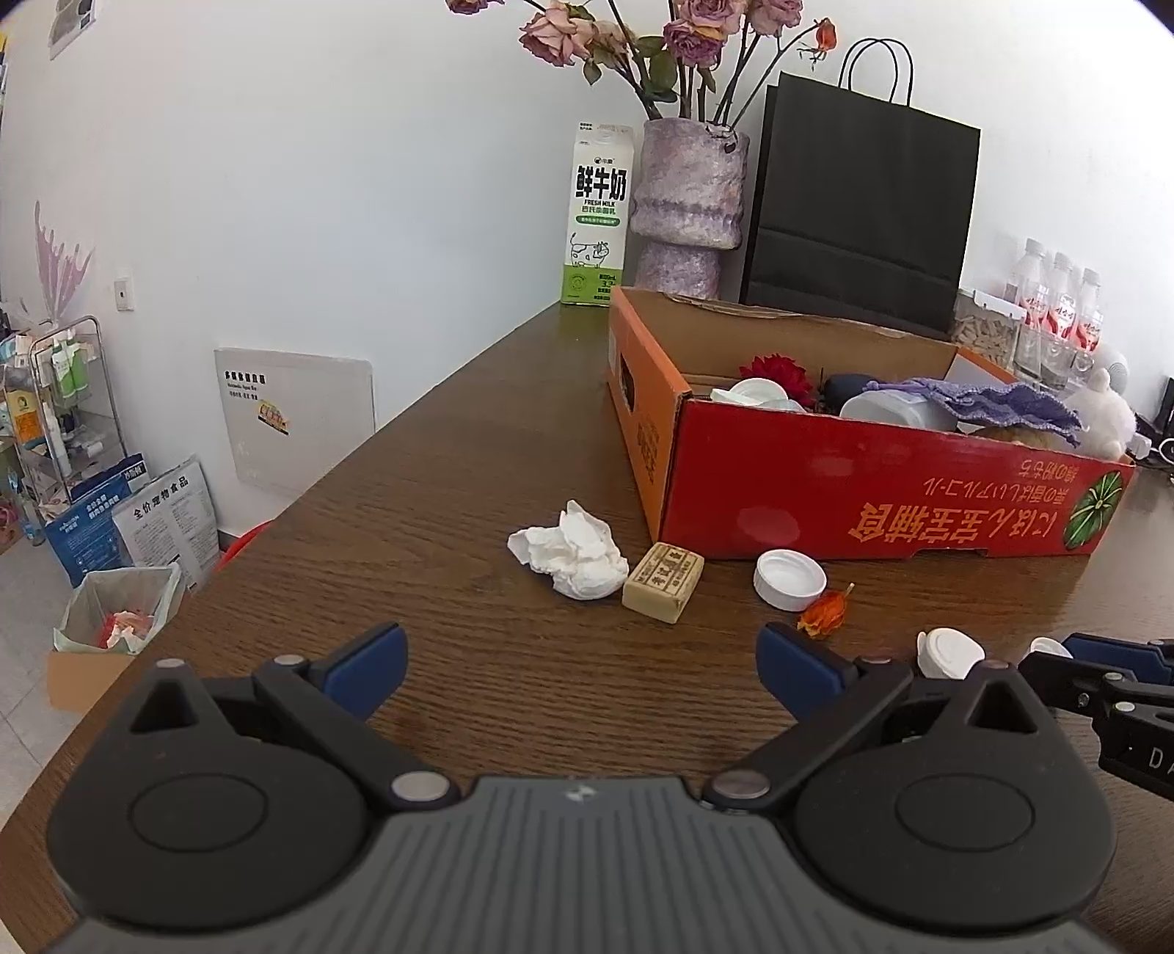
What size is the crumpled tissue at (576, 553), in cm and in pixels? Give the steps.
True size ≈ 3.6 cm
Edges: (544, 527), (621, 589)
Size in pixels = √((621 - 544)² + (589 - 527)²) = 99 px
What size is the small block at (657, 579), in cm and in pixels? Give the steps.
True size ≈ 2.3 cm
Edges: (634, 569), (692, 594)
Size in pixels = √((692 - 634)² + (594 - 569)²) = 63 px
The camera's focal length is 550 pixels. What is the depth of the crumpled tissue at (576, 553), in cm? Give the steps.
Distance = focal length · true size / size in pixels = 550 · 3.6 / 99 = 20.0 cm
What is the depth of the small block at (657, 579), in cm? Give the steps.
Distance = focal length · true size / size in pixels = 550 · 2.3 / 63 = 20.1 cm
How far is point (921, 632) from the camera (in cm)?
17.8
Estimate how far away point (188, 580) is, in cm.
107.8
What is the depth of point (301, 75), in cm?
63.0
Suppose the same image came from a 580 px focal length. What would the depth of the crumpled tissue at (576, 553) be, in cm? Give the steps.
Distance = focal length · true size / size in pixels = 580 · 3.6 / 99 = 21.1 cm
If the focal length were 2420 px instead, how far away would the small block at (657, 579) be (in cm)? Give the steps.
Distance = focal length · true size / size in pixels = 2420 · 2.3 / 63 = 88.3 cm
